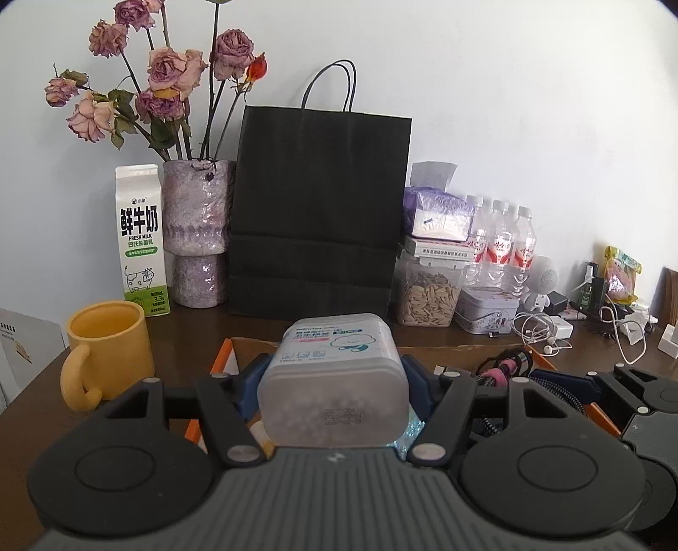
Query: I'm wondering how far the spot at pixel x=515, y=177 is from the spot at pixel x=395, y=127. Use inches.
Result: 12.5 in
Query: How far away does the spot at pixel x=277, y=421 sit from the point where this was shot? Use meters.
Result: 0.113 m
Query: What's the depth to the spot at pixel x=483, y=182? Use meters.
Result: 0.555 m
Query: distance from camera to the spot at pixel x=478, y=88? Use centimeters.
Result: 49.2 cm
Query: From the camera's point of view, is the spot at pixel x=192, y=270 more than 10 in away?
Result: yes
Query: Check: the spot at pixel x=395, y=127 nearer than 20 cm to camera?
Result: no
